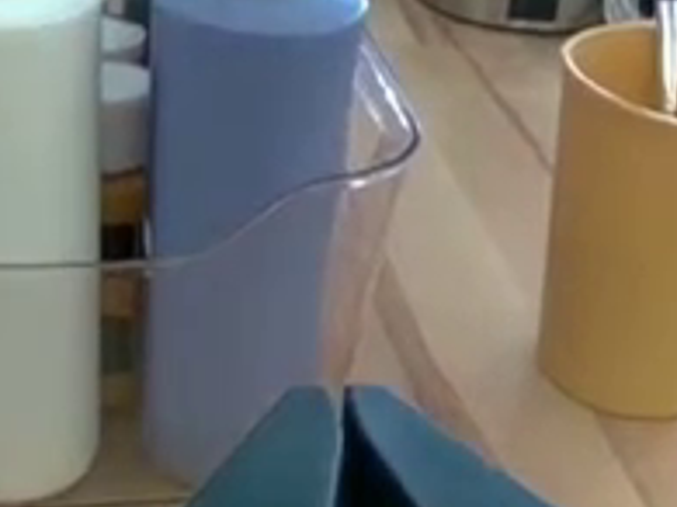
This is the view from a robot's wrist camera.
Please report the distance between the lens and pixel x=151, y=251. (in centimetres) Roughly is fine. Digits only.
28
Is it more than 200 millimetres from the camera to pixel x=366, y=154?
yes
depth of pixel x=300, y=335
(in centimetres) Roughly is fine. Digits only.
28
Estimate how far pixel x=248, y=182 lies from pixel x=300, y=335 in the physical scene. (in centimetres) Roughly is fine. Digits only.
5
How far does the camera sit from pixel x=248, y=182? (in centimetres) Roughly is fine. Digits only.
26
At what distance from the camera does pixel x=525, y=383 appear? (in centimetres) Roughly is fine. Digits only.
37
